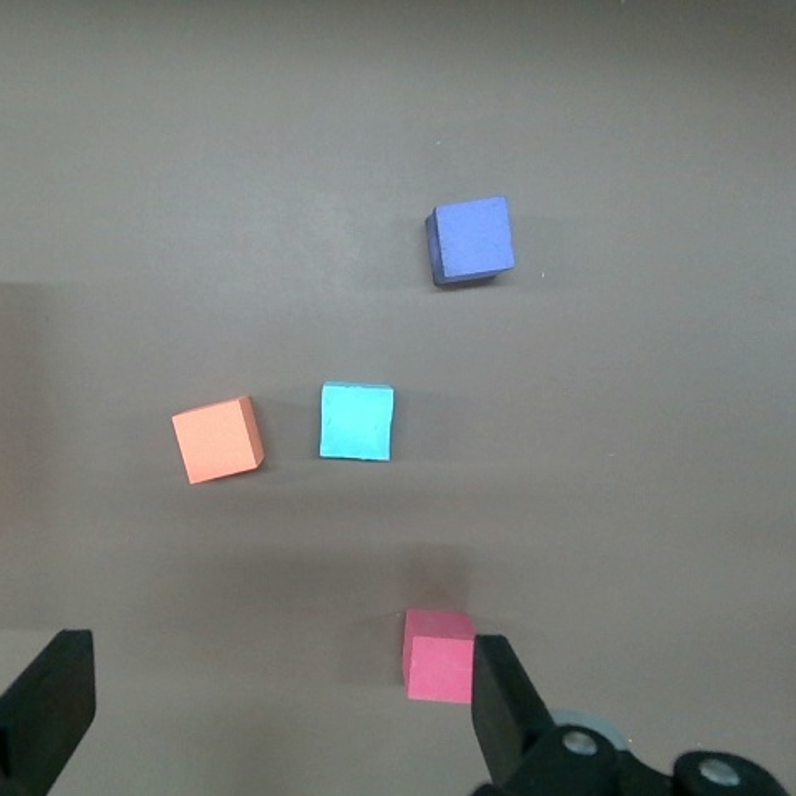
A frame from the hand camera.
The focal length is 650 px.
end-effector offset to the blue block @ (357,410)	3.5 centimetres right / 2.5 centimetres up / 37.9 centimetres forward.
